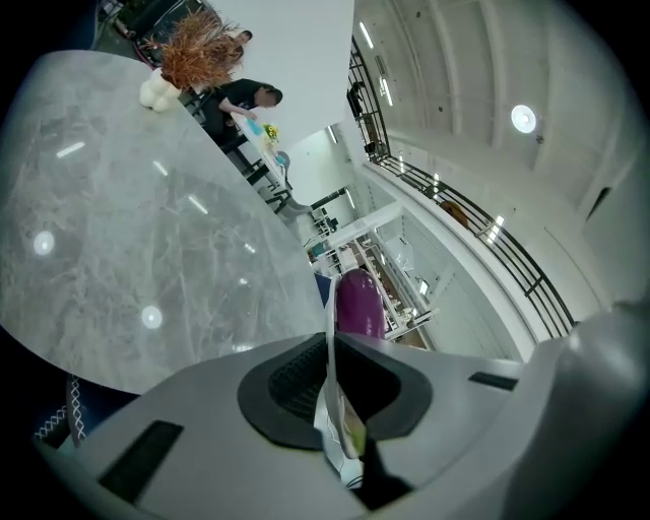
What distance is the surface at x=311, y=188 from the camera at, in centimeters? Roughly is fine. About 586cm
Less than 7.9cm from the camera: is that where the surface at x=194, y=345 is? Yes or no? No
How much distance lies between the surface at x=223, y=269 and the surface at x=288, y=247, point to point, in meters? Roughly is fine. About 0.41m
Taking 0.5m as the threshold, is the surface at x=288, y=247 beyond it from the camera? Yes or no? Yes
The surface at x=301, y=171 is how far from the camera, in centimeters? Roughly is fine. About 525cm
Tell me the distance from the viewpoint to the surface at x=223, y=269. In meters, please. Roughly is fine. About 0.28m
